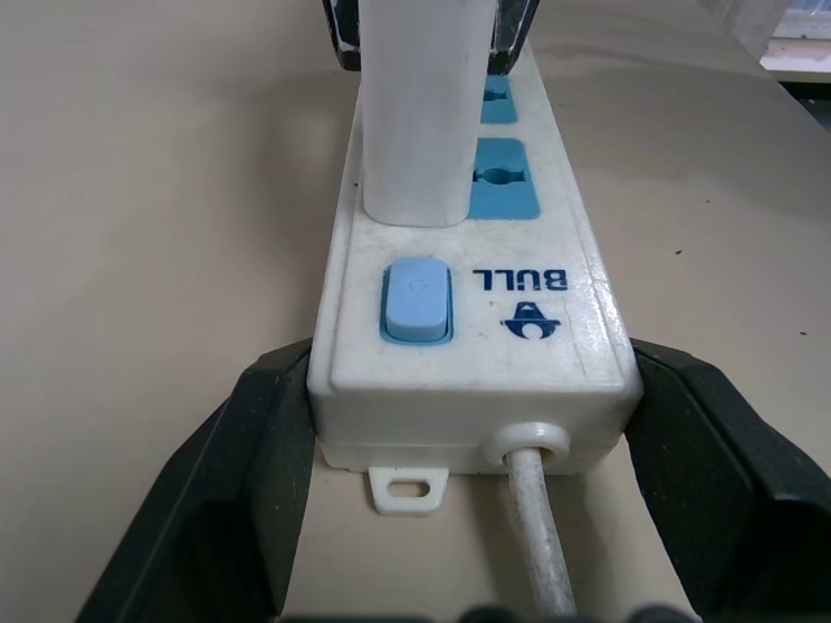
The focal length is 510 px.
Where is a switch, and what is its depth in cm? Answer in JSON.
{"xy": [416, 301], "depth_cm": 9.0}
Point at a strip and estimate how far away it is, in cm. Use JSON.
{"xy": [468, 323], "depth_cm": 9.2}
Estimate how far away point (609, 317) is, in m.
0.094
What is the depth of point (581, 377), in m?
0.085
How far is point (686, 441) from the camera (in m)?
0.073
